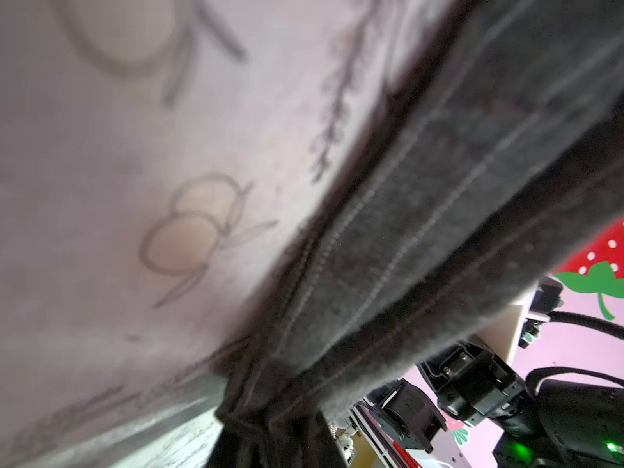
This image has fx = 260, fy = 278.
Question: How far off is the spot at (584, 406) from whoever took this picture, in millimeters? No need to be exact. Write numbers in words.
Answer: two hundred sixty-one millimetres

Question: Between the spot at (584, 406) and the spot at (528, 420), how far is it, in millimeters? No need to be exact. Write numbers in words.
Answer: forty-four millimetres

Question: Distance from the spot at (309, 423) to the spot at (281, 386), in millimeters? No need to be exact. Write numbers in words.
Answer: fourteen millimetres

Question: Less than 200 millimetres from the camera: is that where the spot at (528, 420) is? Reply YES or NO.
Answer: NO

